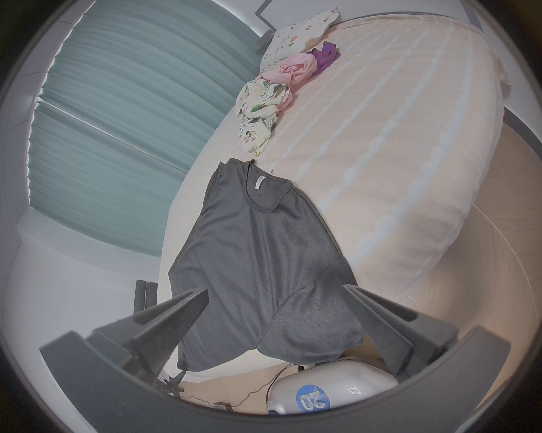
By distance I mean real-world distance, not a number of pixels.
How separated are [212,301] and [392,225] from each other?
0.348 meters

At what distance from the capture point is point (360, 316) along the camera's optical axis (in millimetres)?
64

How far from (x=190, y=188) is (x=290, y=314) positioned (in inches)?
37.45

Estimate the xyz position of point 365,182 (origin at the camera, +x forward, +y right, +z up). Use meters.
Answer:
(0.159, 0.116, 0.042)

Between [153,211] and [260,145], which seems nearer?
[260,145]

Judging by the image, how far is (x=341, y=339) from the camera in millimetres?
119

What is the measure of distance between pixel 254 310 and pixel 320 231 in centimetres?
15.6

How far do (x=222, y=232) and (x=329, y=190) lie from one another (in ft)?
0.854

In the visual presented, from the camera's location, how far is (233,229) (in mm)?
316

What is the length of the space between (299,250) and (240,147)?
1.414ft

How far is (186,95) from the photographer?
1056 millimetres

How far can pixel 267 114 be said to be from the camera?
33.9 cm

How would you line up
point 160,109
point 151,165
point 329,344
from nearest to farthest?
point 329,344 → point 160,109 → point 151,165

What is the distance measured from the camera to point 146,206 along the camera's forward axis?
1603mm

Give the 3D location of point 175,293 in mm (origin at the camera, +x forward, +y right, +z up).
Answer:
(452, -359, -289)

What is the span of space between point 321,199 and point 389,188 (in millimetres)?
88

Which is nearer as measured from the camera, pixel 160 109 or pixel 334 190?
pixel 334 190

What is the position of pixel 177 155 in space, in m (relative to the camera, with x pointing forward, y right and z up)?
(1.391, -1.039, 0.685)

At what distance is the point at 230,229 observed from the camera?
32.3cm

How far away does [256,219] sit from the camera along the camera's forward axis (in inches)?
10.65

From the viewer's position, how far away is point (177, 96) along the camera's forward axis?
1017mm

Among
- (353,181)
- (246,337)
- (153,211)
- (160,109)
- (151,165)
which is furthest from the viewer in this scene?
(153,211)

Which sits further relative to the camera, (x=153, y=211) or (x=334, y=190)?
(x=153, y=211)
